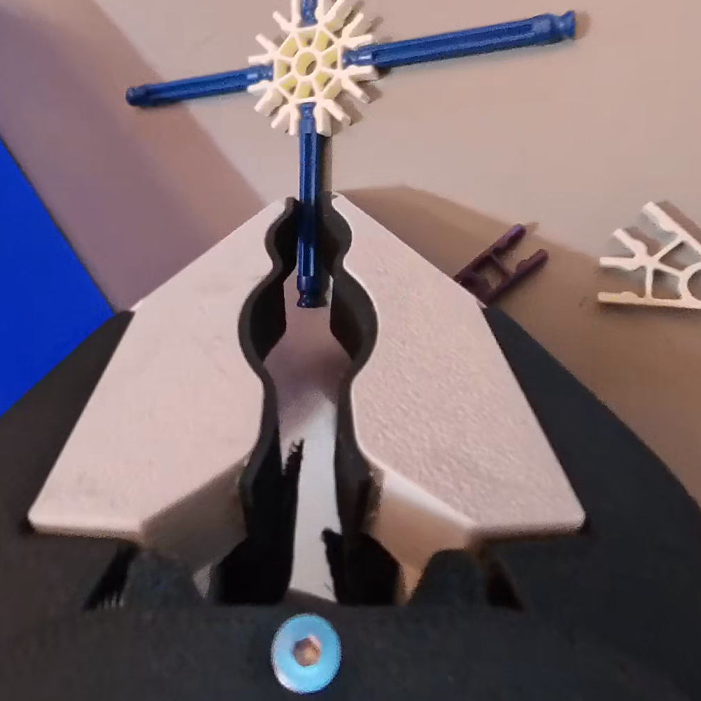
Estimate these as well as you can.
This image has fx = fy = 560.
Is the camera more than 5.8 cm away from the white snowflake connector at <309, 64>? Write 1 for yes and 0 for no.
1
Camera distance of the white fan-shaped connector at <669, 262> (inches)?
About 4.8 in
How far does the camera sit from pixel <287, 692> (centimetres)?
About 5.2 cm
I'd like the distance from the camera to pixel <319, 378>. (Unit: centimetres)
About 15.5 cm
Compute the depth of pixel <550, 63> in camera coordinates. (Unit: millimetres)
About 124 mm
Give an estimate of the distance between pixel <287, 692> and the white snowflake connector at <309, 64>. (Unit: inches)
About 5.5 in
